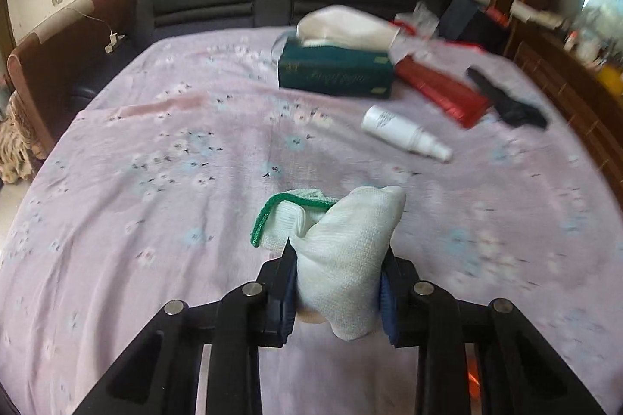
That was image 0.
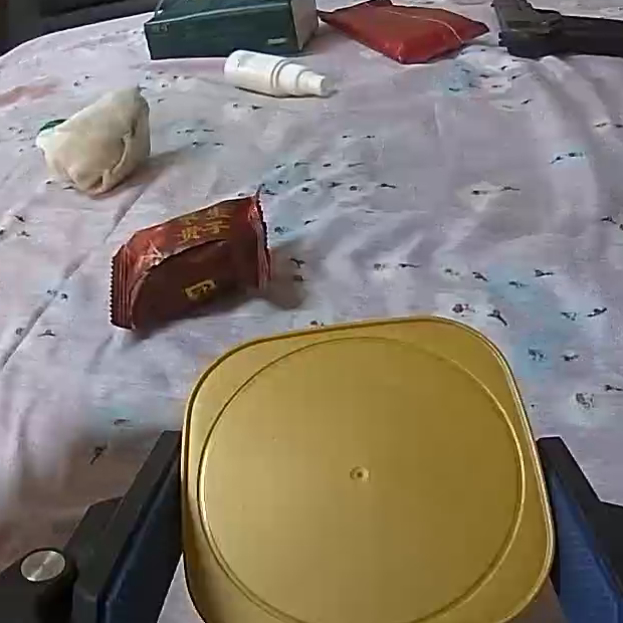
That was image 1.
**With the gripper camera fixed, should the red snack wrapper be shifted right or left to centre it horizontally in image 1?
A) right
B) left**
A)

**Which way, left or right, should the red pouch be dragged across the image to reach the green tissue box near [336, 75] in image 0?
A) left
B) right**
A)

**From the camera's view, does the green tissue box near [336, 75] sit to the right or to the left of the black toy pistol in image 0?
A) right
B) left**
B)

